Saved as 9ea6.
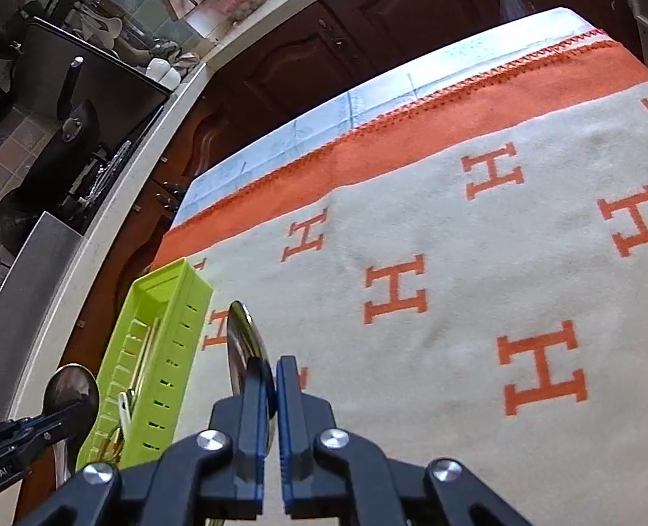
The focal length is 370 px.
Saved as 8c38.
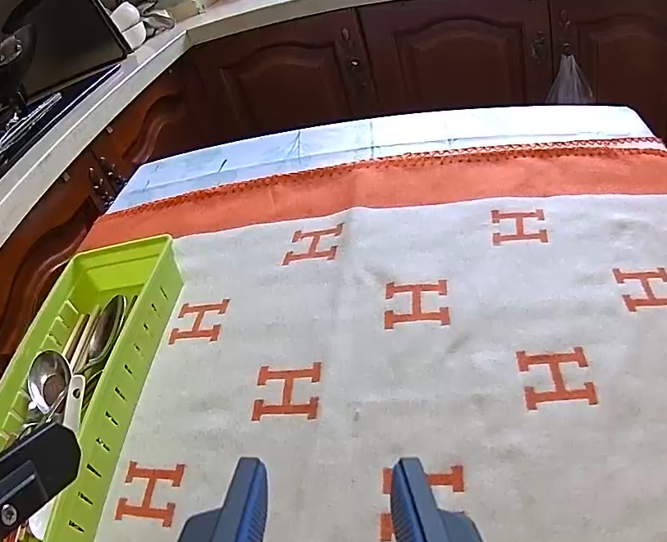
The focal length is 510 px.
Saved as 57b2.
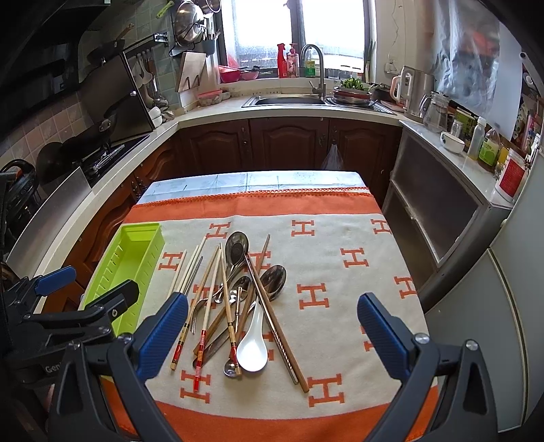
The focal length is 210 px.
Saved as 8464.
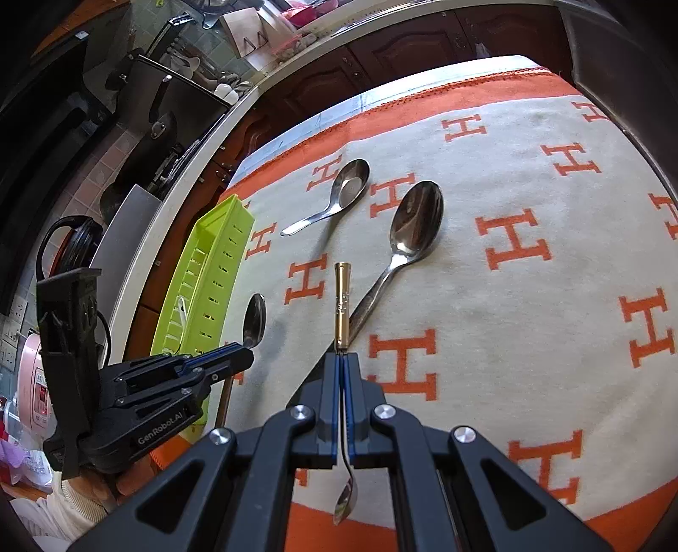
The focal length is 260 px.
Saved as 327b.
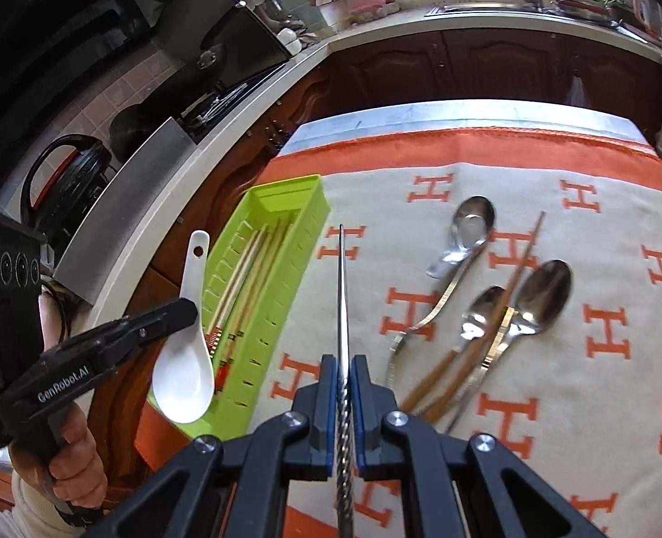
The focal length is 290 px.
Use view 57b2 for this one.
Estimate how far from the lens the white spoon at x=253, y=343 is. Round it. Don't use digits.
Ten inches.

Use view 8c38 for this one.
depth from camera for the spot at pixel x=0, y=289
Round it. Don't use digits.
Twenty inches.

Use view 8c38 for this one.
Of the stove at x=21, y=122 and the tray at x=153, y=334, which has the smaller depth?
The tray.

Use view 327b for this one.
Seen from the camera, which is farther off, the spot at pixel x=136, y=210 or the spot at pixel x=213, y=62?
The spot at pixel x=213, y=62.

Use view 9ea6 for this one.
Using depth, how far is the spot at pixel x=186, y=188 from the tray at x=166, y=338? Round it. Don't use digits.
Nineteen inches.

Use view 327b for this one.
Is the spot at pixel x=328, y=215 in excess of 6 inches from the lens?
Yes.

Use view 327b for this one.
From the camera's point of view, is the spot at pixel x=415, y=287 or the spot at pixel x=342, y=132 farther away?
The spot at pixel x=342, y=132.

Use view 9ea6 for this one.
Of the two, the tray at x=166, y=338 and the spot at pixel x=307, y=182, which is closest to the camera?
The tray at x=166, y=338.

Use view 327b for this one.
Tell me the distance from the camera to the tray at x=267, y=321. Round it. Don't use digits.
Ten inches.

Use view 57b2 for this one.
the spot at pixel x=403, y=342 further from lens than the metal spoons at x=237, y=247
No.

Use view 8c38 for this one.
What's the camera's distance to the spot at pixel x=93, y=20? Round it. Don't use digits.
Thirty-three inches.

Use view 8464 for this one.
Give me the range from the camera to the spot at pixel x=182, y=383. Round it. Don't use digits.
Five inches.

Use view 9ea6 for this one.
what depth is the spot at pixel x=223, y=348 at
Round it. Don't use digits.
Twelve inches.

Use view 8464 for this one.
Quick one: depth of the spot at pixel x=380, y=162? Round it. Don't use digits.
Ten inches.

